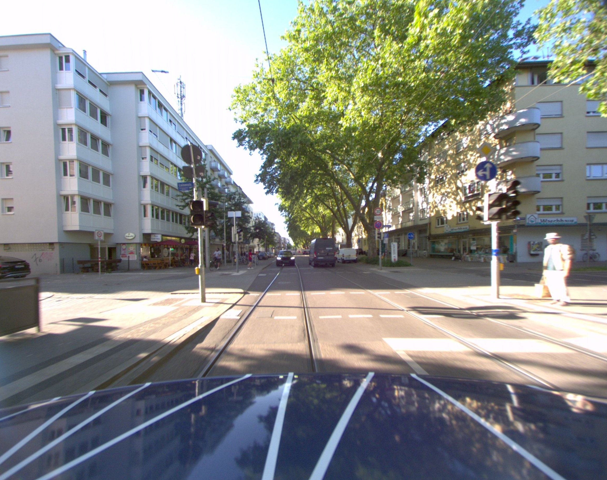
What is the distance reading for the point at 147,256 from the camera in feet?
73.0

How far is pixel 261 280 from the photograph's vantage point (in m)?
13.7

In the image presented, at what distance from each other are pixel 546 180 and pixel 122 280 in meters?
33.8

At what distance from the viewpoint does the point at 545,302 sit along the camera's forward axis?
6.35m

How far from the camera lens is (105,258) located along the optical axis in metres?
19.7

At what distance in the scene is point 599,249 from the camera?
21.4m

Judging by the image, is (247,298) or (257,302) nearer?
(257,302)

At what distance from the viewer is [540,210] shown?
847 inches

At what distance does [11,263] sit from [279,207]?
168 feet

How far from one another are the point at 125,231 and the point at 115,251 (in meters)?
2.24

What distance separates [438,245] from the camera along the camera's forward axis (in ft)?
104

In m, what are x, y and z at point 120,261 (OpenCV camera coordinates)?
(-15.49, 1.79, 19.25)

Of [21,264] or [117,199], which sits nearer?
[21,264]

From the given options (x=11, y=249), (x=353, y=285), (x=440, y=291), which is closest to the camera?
(x=440, y=291)

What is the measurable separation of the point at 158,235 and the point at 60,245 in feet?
22.4

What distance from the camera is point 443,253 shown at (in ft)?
101

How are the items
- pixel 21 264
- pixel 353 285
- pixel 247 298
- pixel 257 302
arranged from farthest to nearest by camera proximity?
pixel 21 264 > pixel 353 285 > pixel 247 298 > pixel 257 302

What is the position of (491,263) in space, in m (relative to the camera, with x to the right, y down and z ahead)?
(16.15, 2.09, 21.26)

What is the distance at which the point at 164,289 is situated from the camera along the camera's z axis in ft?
35.4

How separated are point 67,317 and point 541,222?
29.7 metres

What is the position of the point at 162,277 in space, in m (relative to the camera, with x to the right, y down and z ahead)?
(-9.86, 2.61, 15.93)

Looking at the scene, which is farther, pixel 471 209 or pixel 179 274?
pixel 471 209

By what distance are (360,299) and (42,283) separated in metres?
18.5
